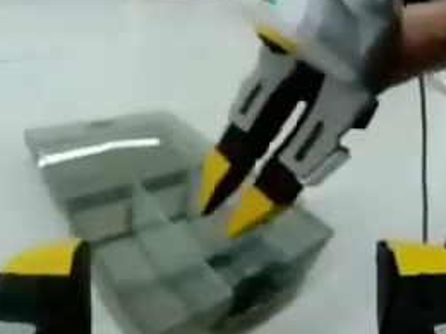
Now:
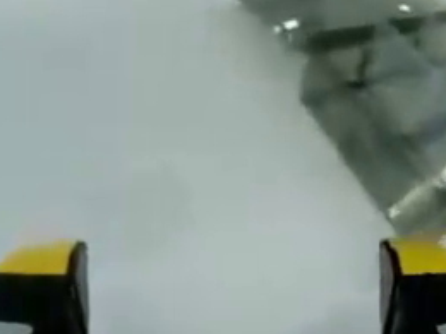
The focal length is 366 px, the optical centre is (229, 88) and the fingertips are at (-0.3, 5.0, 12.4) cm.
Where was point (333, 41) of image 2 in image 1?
[94, 201]
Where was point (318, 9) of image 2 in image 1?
[93, 166]
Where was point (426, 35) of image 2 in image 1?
[189, 187]
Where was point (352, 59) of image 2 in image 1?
[118, 213]
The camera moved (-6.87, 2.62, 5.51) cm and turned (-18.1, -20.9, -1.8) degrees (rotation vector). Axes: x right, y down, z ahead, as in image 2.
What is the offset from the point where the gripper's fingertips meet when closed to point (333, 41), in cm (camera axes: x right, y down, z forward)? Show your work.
Same point in image 1: (94, 201)
Lens distortion: too large to triangulate
Depth by eye ≈ 21.6 cm
Right of the camera ≈ 6.3 cm
Down from the camera ≈ -2.9 cm
From the fingertips = (right, down, depth) − fingertips = (6.3, -2.9, 21.6) − (-0.3, 5.0, 12.4) = (6.6, -7.9, 9.2) cm
Between the fingers? no
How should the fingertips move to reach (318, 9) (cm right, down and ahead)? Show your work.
Same point in image 1: (93, 166)
Lens distortion: too large to triangulate
Depth by eye ≈ 27.7 cm
Right of the camera ≈ 7.0 cm
Down from the camera ≈ -6.2 cm
From the fingertips = (right, down, depth) − fingertips = (7.0, -6.2, 27.7) − (-0.3, 5.0, 12.4) = (7.3, -11.2, 15.3) cm
Between the fingers? no
